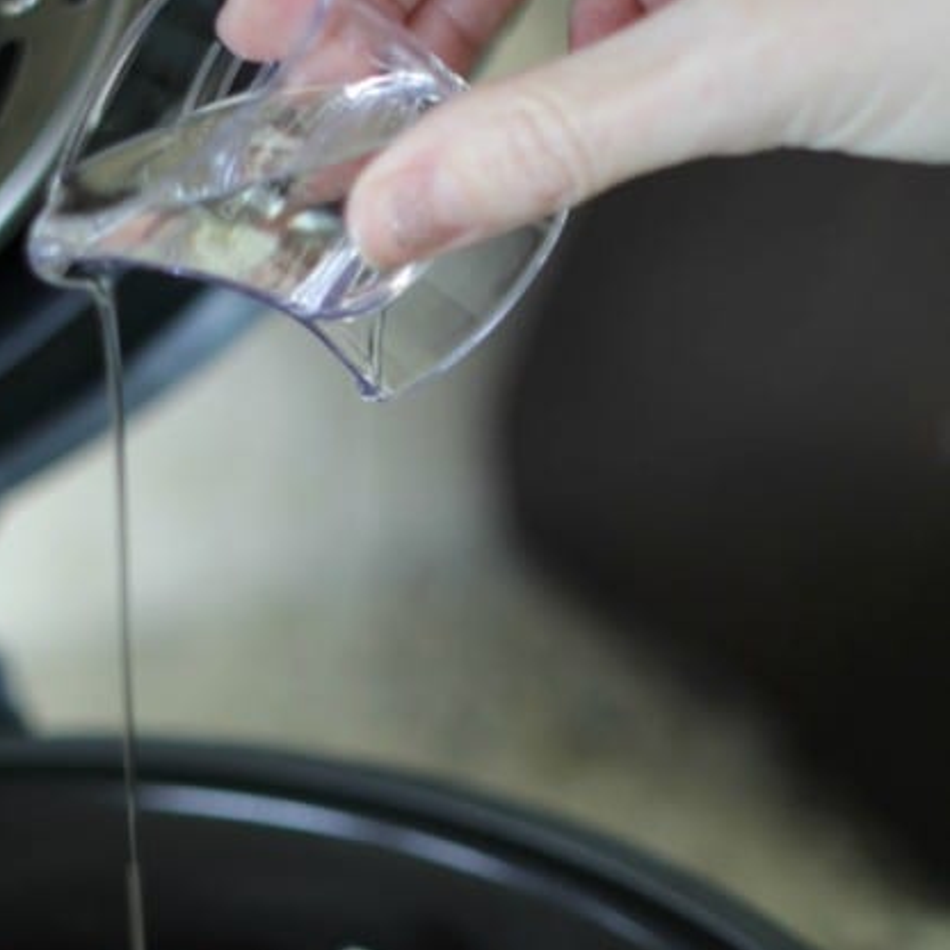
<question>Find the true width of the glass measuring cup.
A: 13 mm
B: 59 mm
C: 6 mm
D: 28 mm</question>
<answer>B</answer>
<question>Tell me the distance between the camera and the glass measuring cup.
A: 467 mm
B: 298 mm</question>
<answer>A</answer>
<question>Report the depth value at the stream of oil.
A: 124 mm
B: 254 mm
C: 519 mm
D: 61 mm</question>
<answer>C</answer>
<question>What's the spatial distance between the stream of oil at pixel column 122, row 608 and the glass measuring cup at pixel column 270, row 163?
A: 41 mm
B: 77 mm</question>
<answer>B</answer>
